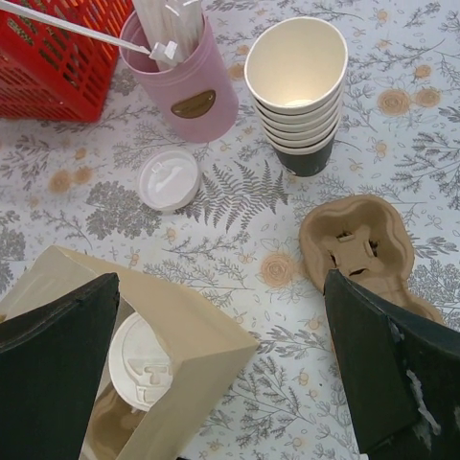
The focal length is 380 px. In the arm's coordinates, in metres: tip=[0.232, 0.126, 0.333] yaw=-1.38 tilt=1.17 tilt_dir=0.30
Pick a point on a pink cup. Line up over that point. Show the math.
Pink cup: pixel (195, 96)
Spot straight below the gripper: (295, 324)
Gap right in the picture: about -0.093 m
Gap up in the picture: about 0.257 m
Picture right, in the arm's axes = (cos(yaw), sin(yaw)) = (cos(-1.38), sin(-1.38)) = (0.190, -0.982)
Picture up, in the arm's axes = (-sin(yaw), cos(yaw)) = (0.982, 0.190)
Move = gap right * picture right + gap up * picture up = -0.093 * (0.190, -0.982) + 0.257 * (0.982, 0.190) = (0.235, 0.140) m
Target = tip + move = (0.232, 0.126) + (0.235, 0.140) = (0.467, 0.266) m
Distance to move = sqrt(0.235^2 + 0.140^2) = 0.274 m
Lined up already (within 0.02 m)? 0.274 >= 0.02, so no
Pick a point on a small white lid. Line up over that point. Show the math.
Small white lid: pixel (170, 174)
Spot straight below the gripper: (295, 324)
Gap right in the picture: about -0.161 m
Gap up in the picture: about 0.205 m
Picture right, in the arm's axes = (cos(yaw), sin(yaw)) = (cos(-1.38), sin(-1.38)) = (0.190, -0.982)
Picture up, in the arm's axes = (-sin(yaw), cos(yaw)) = (0.982, 0.190)
Move = gap right * picture right + gap up * picture up = -0.161 * (0.190, -0.982) + 0.205 * (0.982, 0.190) = (0.171, 0.197) m
Target = tip + move = (0.232, 0.126) + (0.171, 0.197) = (0.403, 0.323) m
Distance to move = sqrt(0.171^2 + 0.197^2) = 0.261 m
Lined up already (within 0.02 m)? 0.261 >= 0.02, so no
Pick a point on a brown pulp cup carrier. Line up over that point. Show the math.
Brown pulp cup carrier: pixel (355, 235)
Spot straight below the gripper: (295, 324)
Gap right in the picture: about 0.076 m
Gap up in the picture: about 0.096 m
Picture right, in the arm's axes = (cos(yaw), sin(yaw)) = (cos(-1.38), sin(-1.38)) = (0.190, -0.982)
Picture up, in the arm's axes = (-sin(yaw), cos(yaw)) = (0.982, 0.190)
Move = gap right * picture right + gap up * picture up = 0.076 * (0.190, -0.982) + 0.096 * (0.982, 0.190) = (0.109, -0.056) m
Target = tip + move = (0.232, 0.126) + (0.109, -0.056) = (0.341, 0.070) m
Distance to move = sqrt(0.109^2 + (-0.056)^2) = 0.123 m
Lined up already (within 0.02 m)? 0.123 >= 0.02, so no
